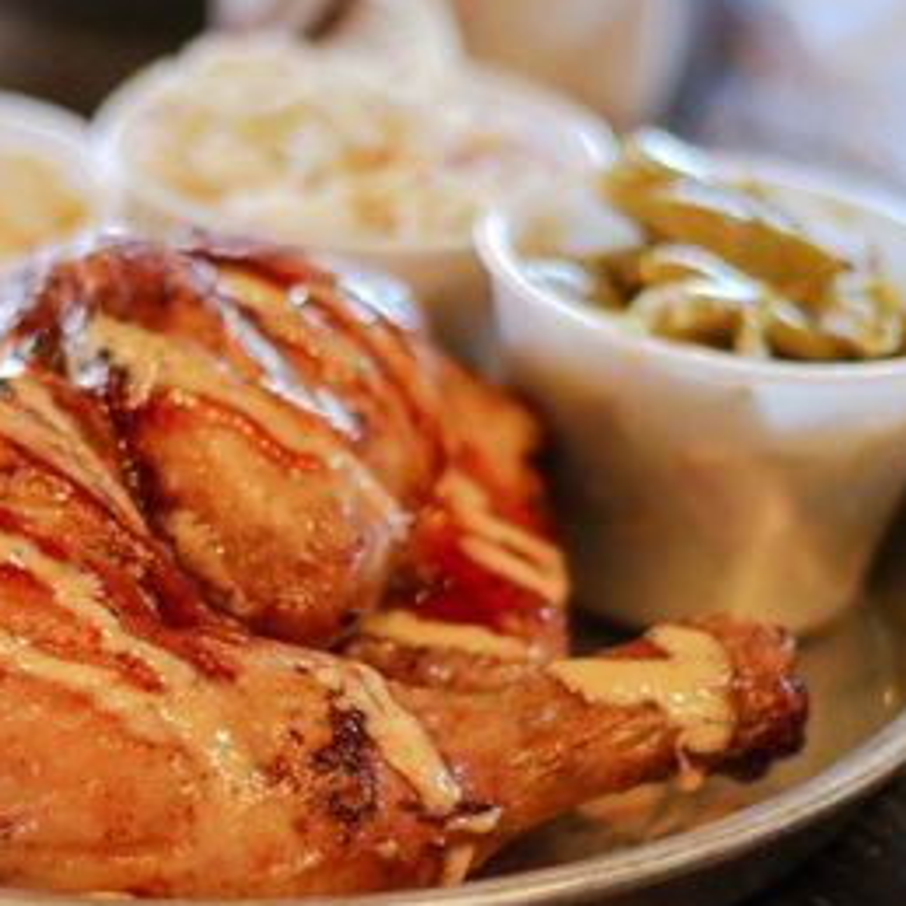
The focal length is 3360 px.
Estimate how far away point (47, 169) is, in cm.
59.1
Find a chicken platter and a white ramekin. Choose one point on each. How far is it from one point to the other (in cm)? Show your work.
Chicken platter: at (141, 606), depth ≈ 44.1 cm
White ramekin: at (400, 260), depth ≈ 56.7 cm
Difference in the image plane ≈ 6.5 cm
Depth difference = 56.7 − 44.1 = 12.6 cm
Distance = √(difference in the image plane² + depth difference²) = √(6.5² + 12.6²) = 14.2 cm
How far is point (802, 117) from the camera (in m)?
0.750
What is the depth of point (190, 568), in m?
0.459
